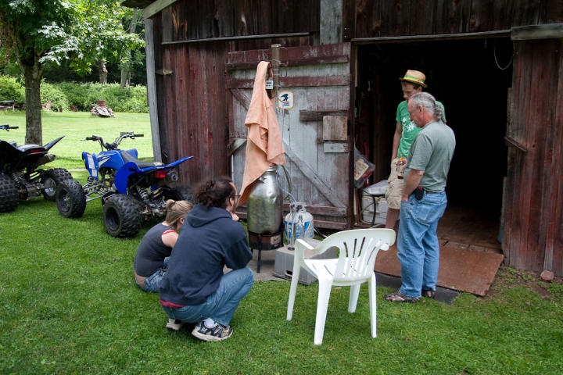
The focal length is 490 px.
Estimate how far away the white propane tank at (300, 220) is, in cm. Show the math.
Endpoints: (292, 202), (292, 245)
Real span ≈ 41.8 cm
Apparent span = 245 - 202 = 43 px
Depth = focal length × real span / apparent span = 490 × 41.8 / 43 = 476.3 cm
